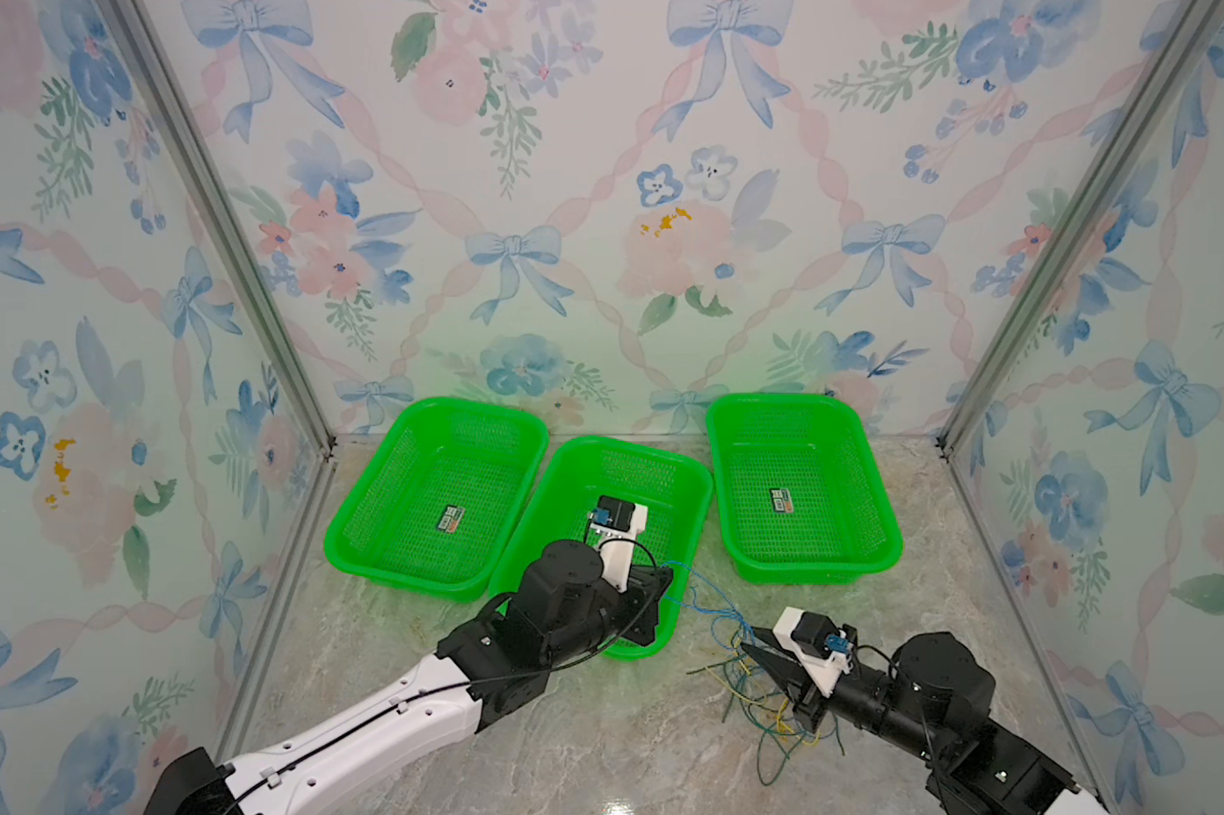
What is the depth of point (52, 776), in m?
0.654
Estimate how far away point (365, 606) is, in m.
1.006
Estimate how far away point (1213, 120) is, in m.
0.749
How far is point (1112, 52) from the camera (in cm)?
78.7
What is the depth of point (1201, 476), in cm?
76.1
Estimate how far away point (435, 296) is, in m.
1.043
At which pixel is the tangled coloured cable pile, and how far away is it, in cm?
(748, 688), 91.6 cm
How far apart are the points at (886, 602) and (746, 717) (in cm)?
31.3
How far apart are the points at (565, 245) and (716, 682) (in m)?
0.681
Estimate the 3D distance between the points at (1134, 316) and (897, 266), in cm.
30.8
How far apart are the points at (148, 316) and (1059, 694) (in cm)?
134.5
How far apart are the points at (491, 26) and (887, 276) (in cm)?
65.4
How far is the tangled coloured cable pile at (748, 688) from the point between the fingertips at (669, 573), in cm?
27.6
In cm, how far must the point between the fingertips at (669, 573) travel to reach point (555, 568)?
22.2
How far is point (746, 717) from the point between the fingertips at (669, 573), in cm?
26.8
